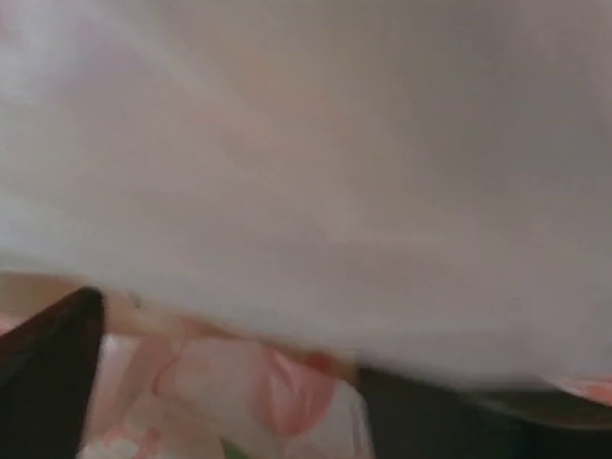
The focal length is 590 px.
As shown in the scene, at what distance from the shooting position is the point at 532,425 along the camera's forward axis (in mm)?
64

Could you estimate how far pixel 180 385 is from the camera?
151 mm

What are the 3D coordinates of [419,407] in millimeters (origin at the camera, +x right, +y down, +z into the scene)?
(17, 28, 94)

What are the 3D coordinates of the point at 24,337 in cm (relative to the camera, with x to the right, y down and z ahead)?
(-5.1, 2.0, 10.2)

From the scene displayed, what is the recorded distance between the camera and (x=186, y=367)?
0.15 m

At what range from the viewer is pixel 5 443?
8.6 centimetres

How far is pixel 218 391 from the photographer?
0.15 meters

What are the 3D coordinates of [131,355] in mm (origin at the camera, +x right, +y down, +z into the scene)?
(-46, 33, 151)

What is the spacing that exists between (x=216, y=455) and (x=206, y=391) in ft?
0.05

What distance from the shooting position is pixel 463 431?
7.6 cm

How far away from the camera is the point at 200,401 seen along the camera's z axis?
150mm

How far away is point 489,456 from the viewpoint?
2.69 inches

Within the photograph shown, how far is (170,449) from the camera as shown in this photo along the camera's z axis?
0.15m
